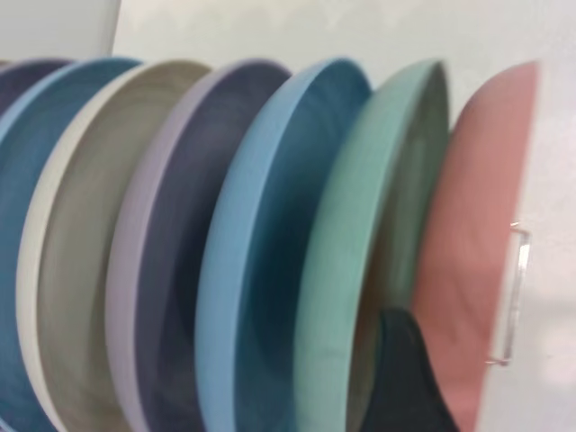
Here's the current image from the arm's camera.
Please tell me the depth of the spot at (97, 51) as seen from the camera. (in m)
0.454 m.

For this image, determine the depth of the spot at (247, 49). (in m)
0.411 m.

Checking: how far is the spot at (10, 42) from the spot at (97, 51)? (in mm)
85 mm.

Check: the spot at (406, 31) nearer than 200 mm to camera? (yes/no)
No.

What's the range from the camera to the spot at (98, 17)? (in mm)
454 mm.

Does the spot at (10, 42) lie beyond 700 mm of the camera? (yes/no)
No.

